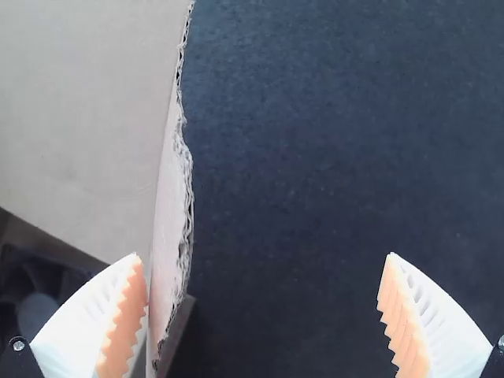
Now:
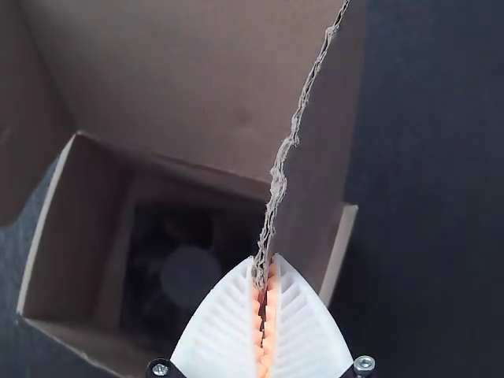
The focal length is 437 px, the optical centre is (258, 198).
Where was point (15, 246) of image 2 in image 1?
out of view
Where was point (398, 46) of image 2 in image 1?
[233, 47]
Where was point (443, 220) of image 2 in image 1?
[287, 216]
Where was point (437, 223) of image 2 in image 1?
[280, 220]
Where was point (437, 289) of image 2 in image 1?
[289, 290]
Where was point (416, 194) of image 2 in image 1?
[253, 194]
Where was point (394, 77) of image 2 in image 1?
[227, 78]
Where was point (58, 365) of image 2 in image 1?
out of view
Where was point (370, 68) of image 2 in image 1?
[203, 74]
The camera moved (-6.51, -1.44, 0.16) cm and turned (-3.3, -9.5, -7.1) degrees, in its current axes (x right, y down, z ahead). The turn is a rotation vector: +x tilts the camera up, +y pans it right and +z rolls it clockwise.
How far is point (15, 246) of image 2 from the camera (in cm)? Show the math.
In image 1: out of view, so can't triangulate
Depth ≈ 33.4 cm
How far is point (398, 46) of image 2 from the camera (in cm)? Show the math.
In image 1: (233, 47)
Lens distortion: too large to triangulate
Depth ≈ 32.7 cm
